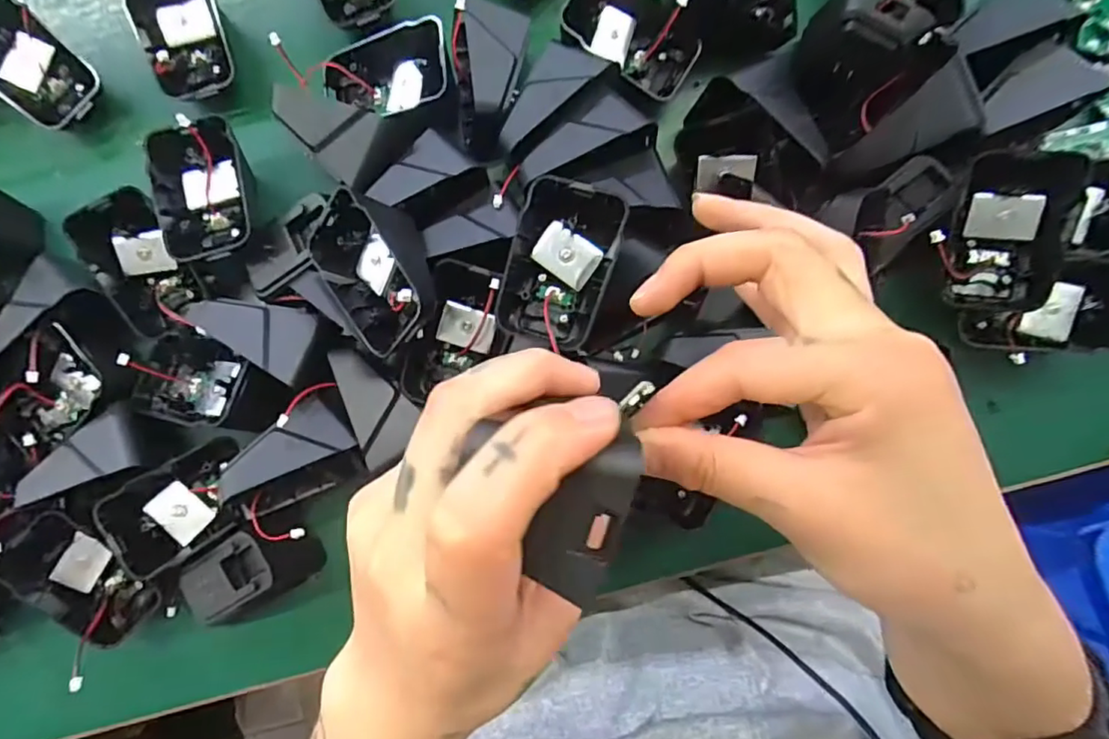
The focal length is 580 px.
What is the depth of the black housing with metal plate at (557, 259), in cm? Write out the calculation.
Opposite edges: (585, 184), (534, 336)
Actual span ~ 7.1 cm
Apparent span = sqrt((585 - 534)**2 + (336 - 184)**2) = 160 px
Depth = focal length * actual span / apparent span = 580 * 7.1 / 160 = 25.7 cm
